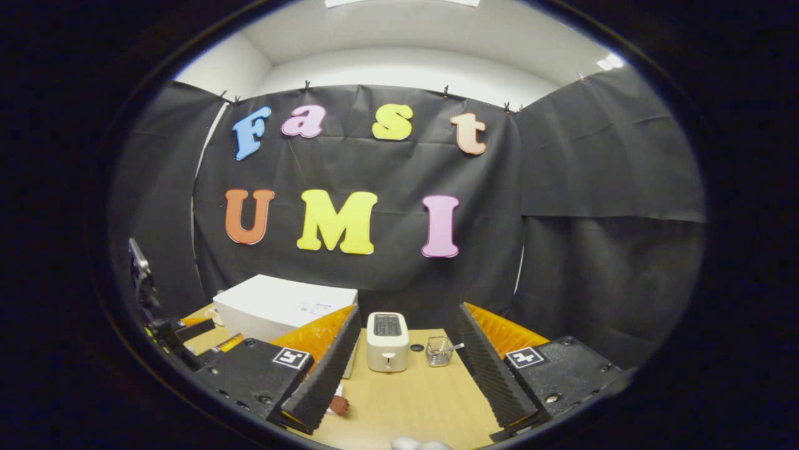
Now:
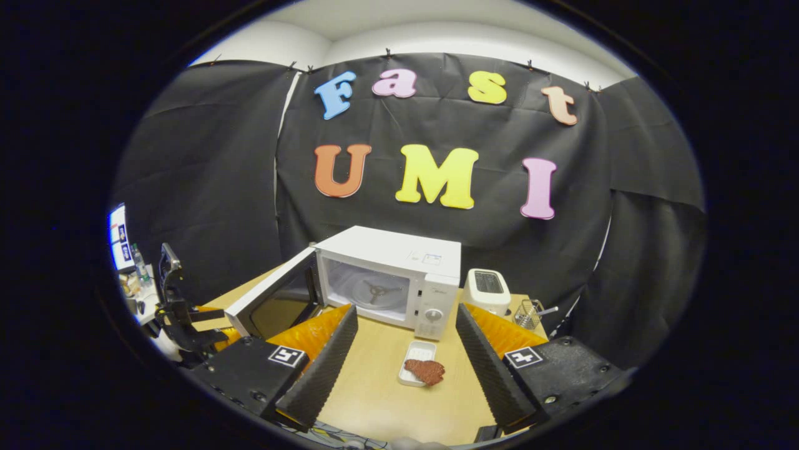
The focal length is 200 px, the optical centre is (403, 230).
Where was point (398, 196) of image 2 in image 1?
[299, 244]
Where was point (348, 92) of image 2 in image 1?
[261, 131]
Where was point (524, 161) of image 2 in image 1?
[425, 200]
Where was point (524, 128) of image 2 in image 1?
[426, 164]
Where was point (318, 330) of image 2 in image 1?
on the gripper
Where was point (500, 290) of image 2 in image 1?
[399, 332]
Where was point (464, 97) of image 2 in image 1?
[367, 135]
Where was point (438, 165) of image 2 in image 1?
[337, 211]
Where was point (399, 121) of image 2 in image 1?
[301, 164]
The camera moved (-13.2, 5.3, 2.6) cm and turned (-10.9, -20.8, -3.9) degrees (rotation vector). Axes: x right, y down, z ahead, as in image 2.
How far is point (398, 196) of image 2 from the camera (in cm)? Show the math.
Match in image 1: (299, 244)
Lens distortion: too large to triangulate
Estimated depth ≈ 94.0 cm
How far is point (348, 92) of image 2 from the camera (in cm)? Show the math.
Match in image 1: (261, 131)
Lens distortion: too large to triangulate
Estimated depth ≈ 83.3 cm
